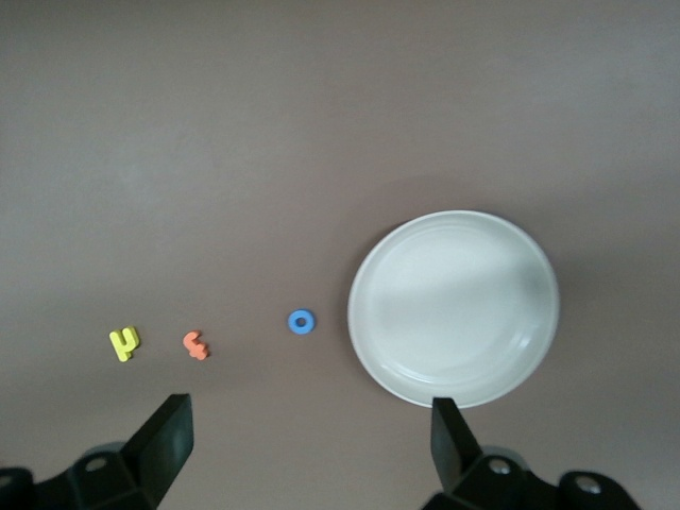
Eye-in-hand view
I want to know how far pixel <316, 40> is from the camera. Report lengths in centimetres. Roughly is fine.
37 centimetres.

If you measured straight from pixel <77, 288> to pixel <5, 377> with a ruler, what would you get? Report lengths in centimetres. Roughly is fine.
14 centimetres.

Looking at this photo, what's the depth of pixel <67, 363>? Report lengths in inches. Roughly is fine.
17 inches.

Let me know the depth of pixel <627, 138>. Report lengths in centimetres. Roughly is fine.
38 centimetres.

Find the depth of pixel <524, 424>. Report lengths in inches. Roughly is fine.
17 inches.

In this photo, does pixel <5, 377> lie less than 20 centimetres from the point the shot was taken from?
No.

